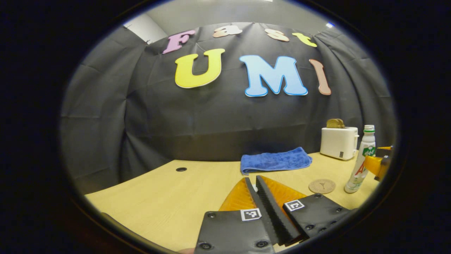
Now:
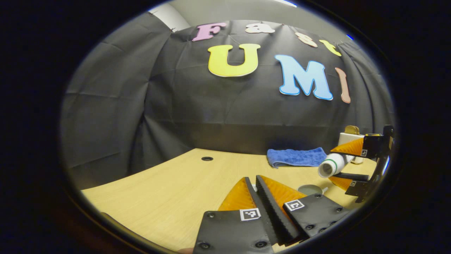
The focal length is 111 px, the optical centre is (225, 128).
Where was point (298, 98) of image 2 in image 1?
[267, 99]
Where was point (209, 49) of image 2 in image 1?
[176, 61]
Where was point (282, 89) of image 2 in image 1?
[247, 92]
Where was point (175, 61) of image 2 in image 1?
[147, 76]
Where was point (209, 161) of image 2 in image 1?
[183, 171]
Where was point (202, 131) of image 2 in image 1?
[176, 143]
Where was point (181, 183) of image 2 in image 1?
[152, 193]
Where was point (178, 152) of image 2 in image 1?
[159, 165]
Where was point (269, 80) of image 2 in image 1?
[235, 84]
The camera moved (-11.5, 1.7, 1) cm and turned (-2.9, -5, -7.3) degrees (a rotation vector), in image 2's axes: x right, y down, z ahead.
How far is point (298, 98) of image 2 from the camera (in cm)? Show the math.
In image 1: (267, 99)
Lens distortion: too large to triangulate
Estimated depth ≈ 51.0 cm
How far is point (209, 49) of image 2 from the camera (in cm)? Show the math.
In image 1: (176, 61)
Lens distortion: too large to triangulate
Estimated depth ≈ 62.1 cm
